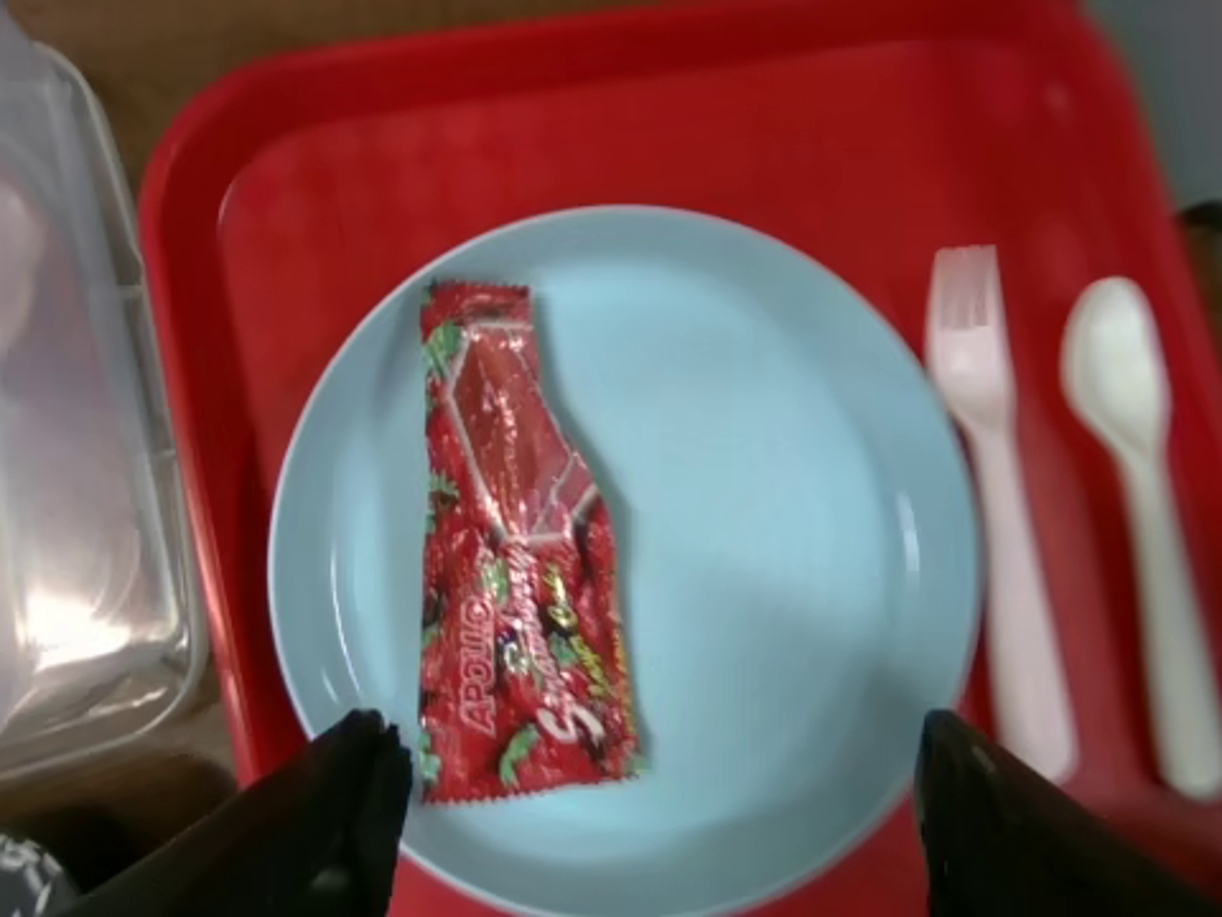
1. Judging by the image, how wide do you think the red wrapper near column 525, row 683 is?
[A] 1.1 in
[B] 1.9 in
B
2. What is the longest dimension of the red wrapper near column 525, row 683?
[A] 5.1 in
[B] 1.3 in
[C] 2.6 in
A
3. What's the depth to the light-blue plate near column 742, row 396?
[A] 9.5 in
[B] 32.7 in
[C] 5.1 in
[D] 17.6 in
A
